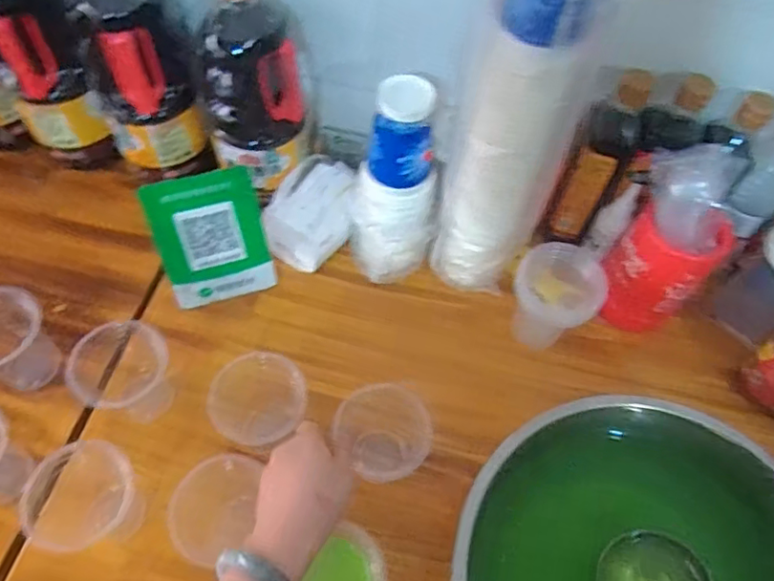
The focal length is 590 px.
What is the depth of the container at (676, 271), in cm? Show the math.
Endpoints: (718, 208), (610, 324)
Physical size ~ 17.3 cm
Size in pixels = sqrt((718 - 610)**2 + (324 - 208)**2) = 158 px
Distance from the camera = focal length * physical size / size in pixels = 590 * 17.3 / 158 = 64.6 cm
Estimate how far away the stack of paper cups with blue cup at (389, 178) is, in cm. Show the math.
Endpoints: (410, 73), (382, 283)
Physical size ~ 22.5 cm
Size in pixels = sqrt((410 - 382)**2 + (283 - 73)**2) = 212 px
Distance from the camera = focal length * physical size / size in pixels = 590 * 22.5 / 212 = 62.6 cm
